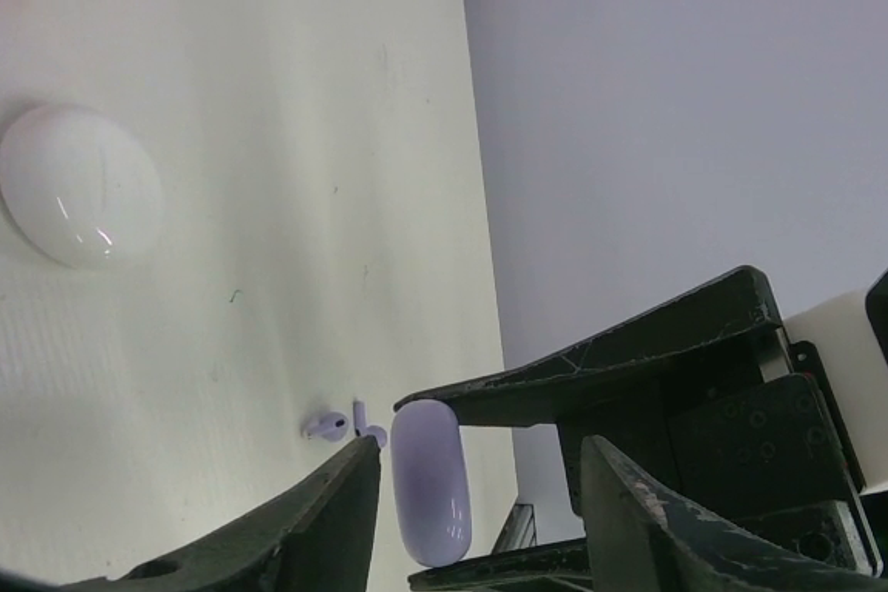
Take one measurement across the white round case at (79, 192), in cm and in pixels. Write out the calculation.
Real span ≈ 4.7 cm
Endpoints: (79, 107), (79, 267)
Span in pixels = 267 − 107 = 160 px
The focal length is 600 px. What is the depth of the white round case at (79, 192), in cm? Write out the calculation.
Distance from the camera = focal length × real span / span in pixels = 600 × 4.7 / 160 = 17.6 cm
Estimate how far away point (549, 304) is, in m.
0.797
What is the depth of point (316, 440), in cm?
32.1
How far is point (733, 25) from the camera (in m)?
0.679
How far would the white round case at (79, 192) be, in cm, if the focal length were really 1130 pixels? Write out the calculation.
Distance from the camera = focal length × real span / span in pixels = 1130 × 4.7 / 160 = 33.2 cm
